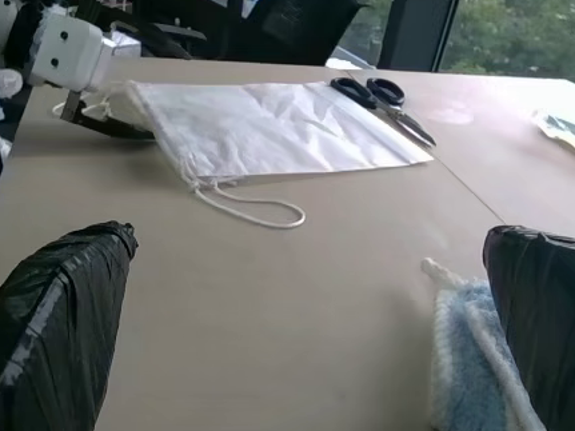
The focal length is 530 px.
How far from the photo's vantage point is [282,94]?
603mm

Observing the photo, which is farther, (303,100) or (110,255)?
(303,100)

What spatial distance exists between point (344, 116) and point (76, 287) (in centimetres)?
52.6

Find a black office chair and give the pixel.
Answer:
(292, 8)

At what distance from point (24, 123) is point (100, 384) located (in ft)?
1.436

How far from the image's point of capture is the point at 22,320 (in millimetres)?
63

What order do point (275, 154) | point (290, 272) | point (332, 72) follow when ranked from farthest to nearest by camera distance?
point (332, 72) → point (275, 154) → point (290, 272)

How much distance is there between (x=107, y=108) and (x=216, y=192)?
16.5cm

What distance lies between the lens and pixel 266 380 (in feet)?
0.868

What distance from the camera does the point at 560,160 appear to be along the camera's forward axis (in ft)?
1.874

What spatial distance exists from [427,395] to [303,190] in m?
0.205

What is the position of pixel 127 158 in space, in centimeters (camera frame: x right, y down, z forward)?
(-13.5, -4.8, 43.2)

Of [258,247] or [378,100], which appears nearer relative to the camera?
[258,247]

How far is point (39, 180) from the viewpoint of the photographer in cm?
38.7

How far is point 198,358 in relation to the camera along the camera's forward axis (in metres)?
0.269

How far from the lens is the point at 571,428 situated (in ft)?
0.258

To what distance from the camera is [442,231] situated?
1.341 ft

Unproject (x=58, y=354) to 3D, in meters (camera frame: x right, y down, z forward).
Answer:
(-0.030, 0.018, 0.067)
